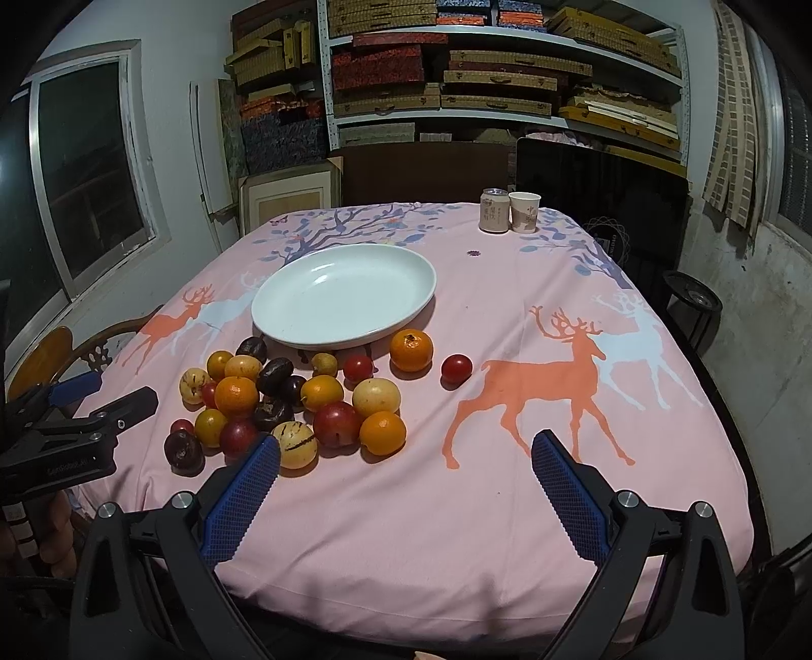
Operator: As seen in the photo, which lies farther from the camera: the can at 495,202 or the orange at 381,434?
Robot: can
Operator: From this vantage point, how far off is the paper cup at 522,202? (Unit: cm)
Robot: 58.3
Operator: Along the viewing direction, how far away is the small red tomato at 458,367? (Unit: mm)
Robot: 299
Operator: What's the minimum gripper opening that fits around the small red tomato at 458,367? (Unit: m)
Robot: 0.030
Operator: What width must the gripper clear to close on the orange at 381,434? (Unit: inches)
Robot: 1.4
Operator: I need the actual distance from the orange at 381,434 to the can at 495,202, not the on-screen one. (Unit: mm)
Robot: 547
